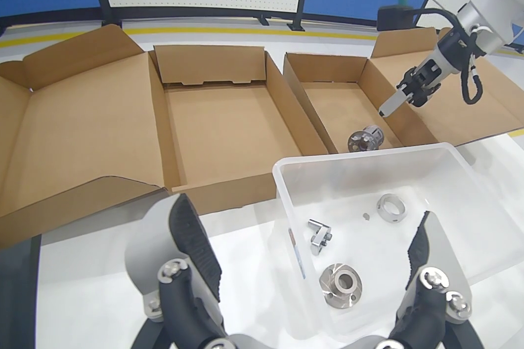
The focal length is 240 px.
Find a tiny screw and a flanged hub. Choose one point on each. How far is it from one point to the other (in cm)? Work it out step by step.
Tiny screw: at (365, 216), depth ~ 38.2 cm
Flanged hub: at (340, 284), depth ~ 30.5 cm
Gap across the image ~ 9.9 cm
Depth gap = 38.2 - 30.5 = 7.7 cm
Total distance = sqrt(gap across the image**2 + depth gap**2) = sqrt(9.9**2 + 7.7**2) = 12.5 cm
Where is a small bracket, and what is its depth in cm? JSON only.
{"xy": [318, 237], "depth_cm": 33.3}
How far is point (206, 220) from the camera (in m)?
0.331
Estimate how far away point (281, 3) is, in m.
1.757
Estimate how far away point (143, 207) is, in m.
0.326
